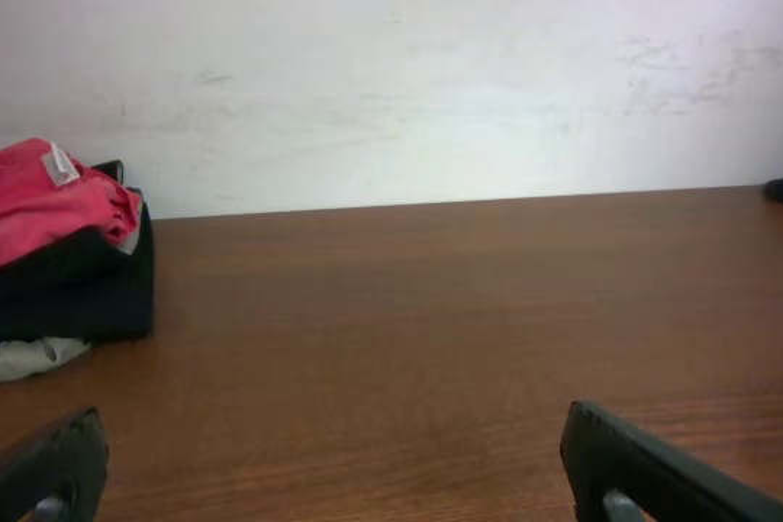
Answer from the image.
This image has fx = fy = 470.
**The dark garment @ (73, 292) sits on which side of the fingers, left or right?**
left

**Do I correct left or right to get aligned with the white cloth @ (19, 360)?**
left

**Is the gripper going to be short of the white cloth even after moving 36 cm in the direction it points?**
no

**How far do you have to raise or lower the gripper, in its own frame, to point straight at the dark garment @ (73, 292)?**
down: 11.7 cm

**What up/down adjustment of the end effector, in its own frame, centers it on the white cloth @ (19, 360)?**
down: 14.0 cm

